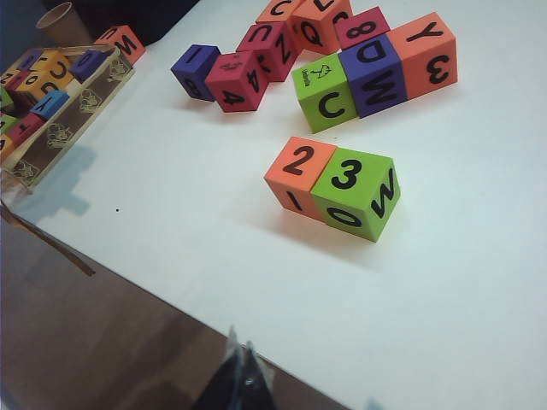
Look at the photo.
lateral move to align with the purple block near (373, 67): right 0.091 m
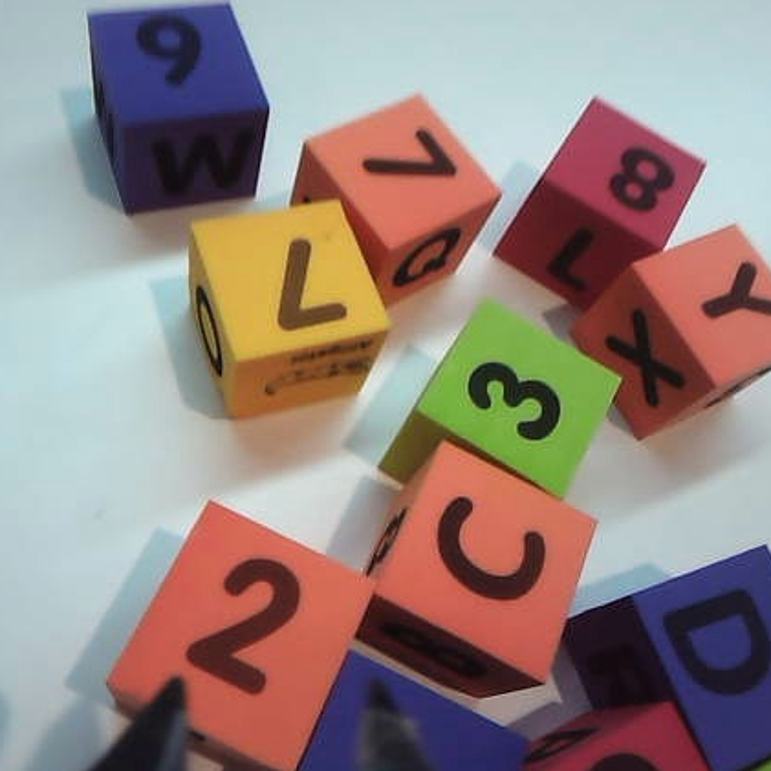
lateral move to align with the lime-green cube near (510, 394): right 0.055 m
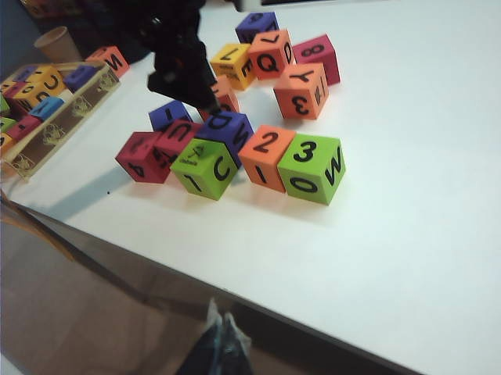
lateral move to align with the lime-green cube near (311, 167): right 0.059 m
